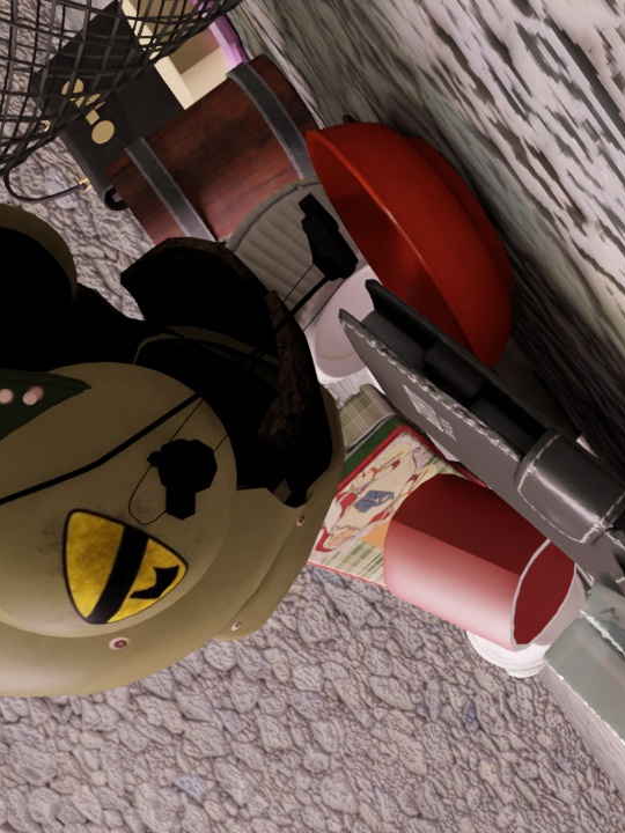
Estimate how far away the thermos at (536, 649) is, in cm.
89.7
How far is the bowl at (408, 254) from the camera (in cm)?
43.3
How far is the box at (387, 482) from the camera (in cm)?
72.3
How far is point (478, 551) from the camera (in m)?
0.65
